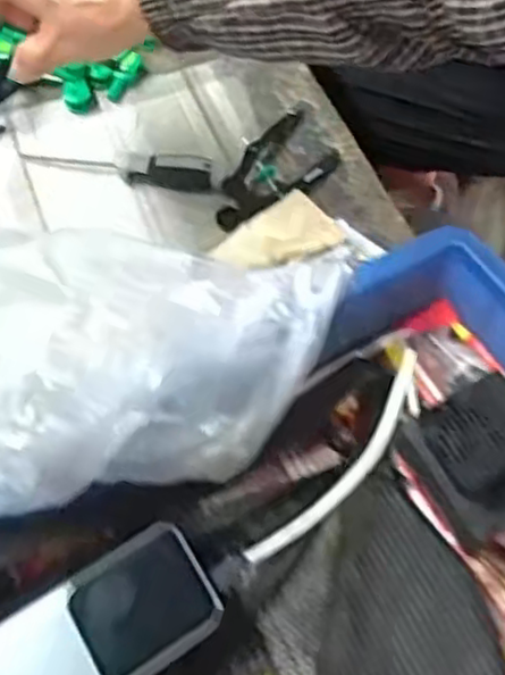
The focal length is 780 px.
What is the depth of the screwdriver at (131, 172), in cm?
55.6
